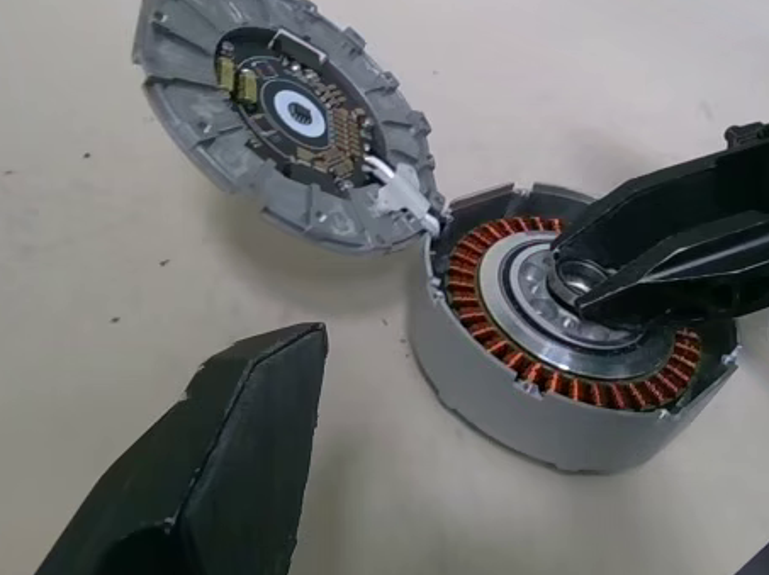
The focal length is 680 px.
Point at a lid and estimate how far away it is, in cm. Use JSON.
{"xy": [272, 97], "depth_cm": 16.4}
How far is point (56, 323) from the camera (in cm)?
15.9
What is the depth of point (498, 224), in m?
0.193
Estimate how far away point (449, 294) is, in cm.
17.0
